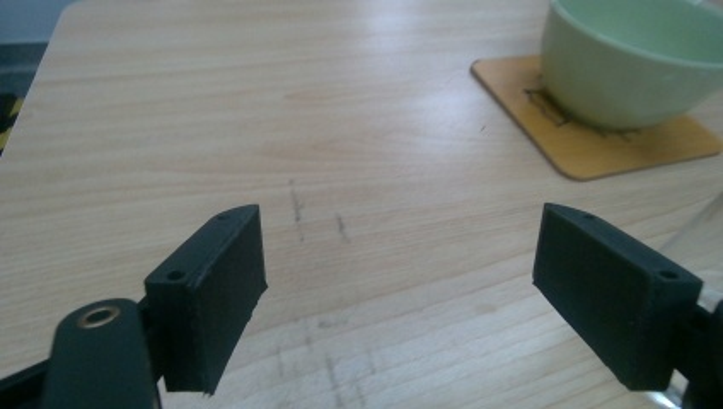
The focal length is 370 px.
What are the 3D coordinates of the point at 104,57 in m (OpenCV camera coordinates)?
(-0.191, -0.109, 0.272)

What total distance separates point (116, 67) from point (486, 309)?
0.293 meters

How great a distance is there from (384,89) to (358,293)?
0.543ft

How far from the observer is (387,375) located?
5.73 inches

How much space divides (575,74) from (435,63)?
0.362 ft

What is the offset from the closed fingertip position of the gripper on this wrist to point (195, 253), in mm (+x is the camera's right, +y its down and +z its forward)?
(-45, 4, -37)

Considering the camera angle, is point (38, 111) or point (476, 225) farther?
point (38, 111)

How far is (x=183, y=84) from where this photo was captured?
0.258 metres

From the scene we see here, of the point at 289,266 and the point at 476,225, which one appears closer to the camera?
the point at 289,266

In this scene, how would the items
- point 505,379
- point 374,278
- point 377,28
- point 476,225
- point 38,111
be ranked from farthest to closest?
1. point 377,28
2. point 38,111
3. point 476,225
4. point 374,278
5. point 505,379

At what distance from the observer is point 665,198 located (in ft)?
0.733

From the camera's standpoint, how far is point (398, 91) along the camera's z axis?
27.4 cm

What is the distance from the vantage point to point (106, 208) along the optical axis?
0.185m

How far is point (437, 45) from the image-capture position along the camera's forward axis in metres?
0.326

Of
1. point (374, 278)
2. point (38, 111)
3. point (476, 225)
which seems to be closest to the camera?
point (374, 278)

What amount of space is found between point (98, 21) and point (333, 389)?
34.6 cm

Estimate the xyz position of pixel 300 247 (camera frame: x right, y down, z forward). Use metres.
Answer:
(-0.029, 0.022, 0.180)

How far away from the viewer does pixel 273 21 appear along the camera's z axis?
1.079ft

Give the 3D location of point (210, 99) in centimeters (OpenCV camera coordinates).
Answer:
(-10.2, -7.0, 25.0)

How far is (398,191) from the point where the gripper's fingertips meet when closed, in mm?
98

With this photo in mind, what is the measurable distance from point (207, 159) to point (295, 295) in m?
0.102

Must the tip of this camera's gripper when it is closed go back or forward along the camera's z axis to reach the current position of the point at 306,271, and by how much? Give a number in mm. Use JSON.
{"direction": "forward", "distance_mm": 60}

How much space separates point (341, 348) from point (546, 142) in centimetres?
18.9

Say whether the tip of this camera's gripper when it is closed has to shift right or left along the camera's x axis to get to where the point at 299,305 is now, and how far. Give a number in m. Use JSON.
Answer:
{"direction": "left", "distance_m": 0.038}

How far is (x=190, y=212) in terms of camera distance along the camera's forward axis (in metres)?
0.189

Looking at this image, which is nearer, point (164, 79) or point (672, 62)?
point (672, 62)

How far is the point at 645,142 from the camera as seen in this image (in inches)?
9.94
